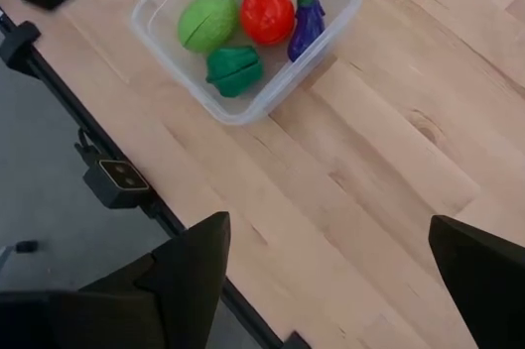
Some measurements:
**Question:** Which side of the green fruit located at (207, 22), left or right, should a spoon go if it must sit between the green fruit located at (207, 22) and the purple eggplant located at (310, 13) in the picture?
**Answer:** right

**Question:** Passing an item from the spot of the purple eggplant located at (310, 13) to the spot of the green fruit located at (207, 22), which image direction does it move: left or right?
**Answer:** left

